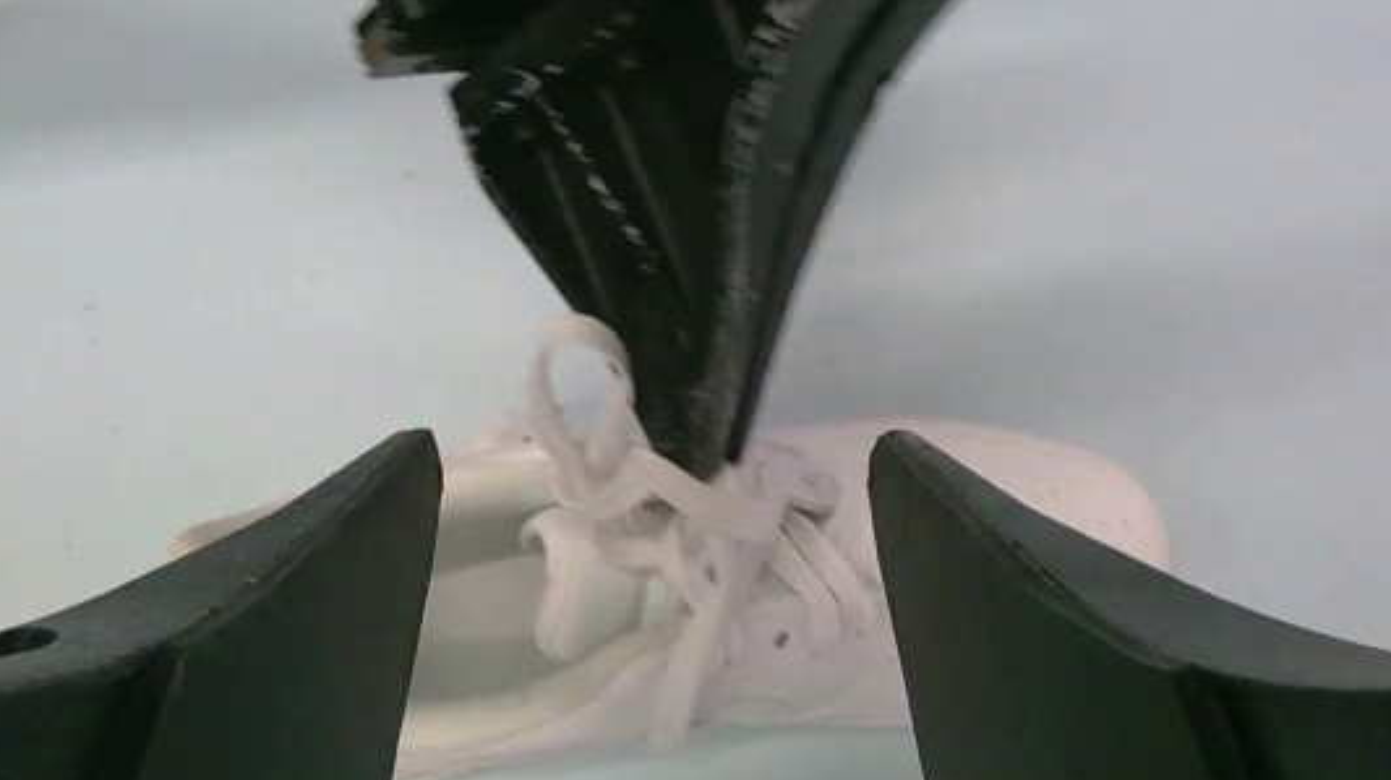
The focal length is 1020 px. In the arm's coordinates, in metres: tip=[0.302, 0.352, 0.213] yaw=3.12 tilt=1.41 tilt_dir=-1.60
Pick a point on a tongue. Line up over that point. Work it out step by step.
Tongue: at (591, 603)
Where the gripper would land: (621, 613)
Error right in the image: about -0.007 m
Error up in the image: about 0.003 m
Image right, in the arm's axes = (cos(yaw), sin(yaw)) = (cos(3.12), sin(3.12)) = (-1.000, 0.022)
Image up, in the arm's axes = (-sin(yaw), cos(yaw)) = (-0.022, -1.000)
Move = error right * image right + error up * image up = -0.007 * (-1.000, 0.022) + 0.003 * (-0.022, -1.000) = (0.007, -0.003) m
Goal = tip + move = (0.302, 0.352) + (0.007, -0.003) = (0.309, 0.349) m
Distance to move = sqrt(0.007^2 + (-0.003)^2) = 0.008 m
Lined up already (within 0.02 m)? 0.008 < 0.02, so yes
